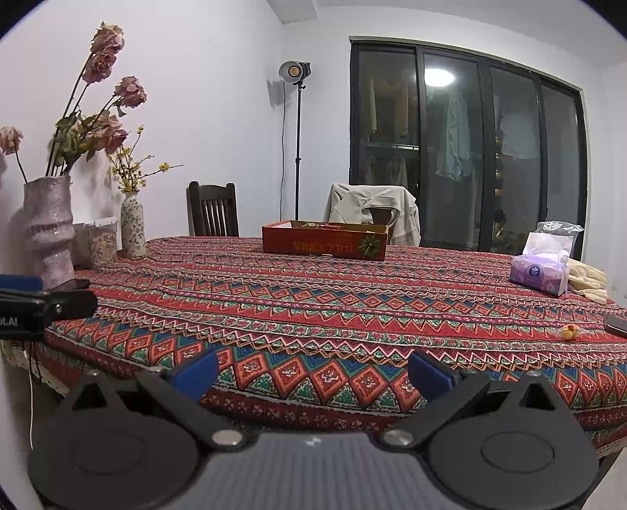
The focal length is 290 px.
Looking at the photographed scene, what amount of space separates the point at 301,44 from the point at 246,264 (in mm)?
2268

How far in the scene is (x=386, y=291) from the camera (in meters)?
0.483

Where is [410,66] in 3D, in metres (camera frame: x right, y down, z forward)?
(0.809, -1.826, 1.858)

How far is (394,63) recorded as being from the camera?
73.84 inches

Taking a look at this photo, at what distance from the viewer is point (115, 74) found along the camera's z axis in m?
0.579

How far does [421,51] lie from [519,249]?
190.7 centimetres

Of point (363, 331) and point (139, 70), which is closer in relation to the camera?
point (363, 331)

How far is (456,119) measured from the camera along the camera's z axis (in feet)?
6.299

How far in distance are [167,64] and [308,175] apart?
1.415 metres

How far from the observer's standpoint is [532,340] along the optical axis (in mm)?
297

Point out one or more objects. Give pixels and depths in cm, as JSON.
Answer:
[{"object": "red snack box", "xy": [325, 241], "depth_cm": 73.0}]

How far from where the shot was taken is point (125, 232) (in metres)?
0.692

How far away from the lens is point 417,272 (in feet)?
2.010

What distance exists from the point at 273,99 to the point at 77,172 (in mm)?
1717

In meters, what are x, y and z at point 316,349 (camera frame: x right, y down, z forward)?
(0.002, 0.067, 0.294)

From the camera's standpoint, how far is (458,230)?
2.196 meters

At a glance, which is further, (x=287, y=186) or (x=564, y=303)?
(x=287, y=186)

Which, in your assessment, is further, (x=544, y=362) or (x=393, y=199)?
(x=393, y=199)
